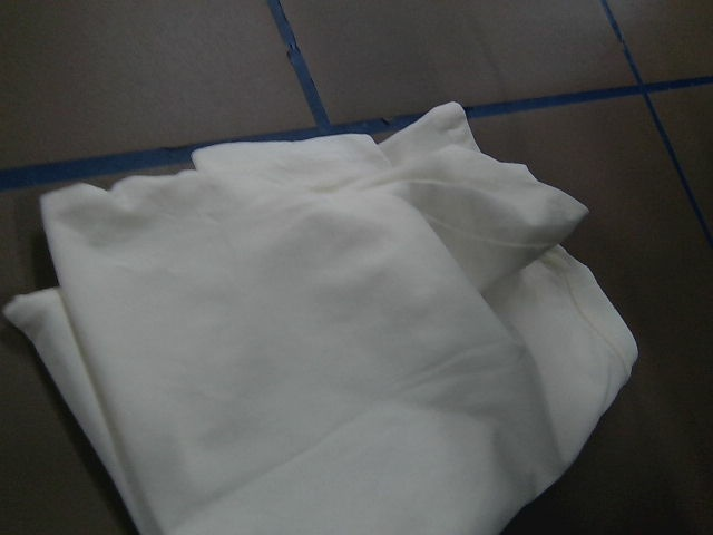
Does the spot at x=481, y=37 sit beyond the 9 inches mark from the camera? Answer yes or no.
Yes.
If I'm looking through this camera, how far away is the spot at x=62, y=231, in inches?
10.0 inches.
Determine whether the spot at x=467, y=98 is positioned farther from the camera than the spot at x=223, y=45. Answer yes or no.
Yes.
